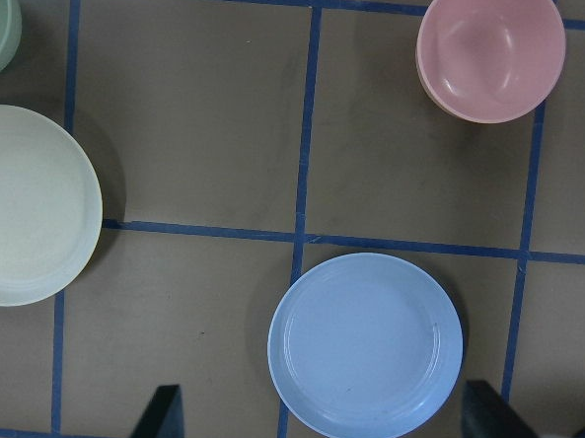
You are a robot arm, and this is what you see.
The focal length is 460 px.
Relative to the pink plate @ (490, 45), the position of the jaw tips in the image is lower.
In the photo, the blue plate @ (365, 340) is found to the right of the gripper.
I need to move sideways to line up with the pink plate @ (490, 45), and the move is 19.4 cm right.
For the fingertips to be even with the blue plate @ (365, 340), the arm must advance 32.5 cm.
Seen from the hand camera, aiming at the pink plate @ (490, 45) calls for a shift up.
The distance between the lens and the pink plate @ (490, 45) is 46.1 cm.
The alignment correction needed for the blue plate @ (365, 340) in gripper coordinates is 7.3 cm right and 10.0 cm down.
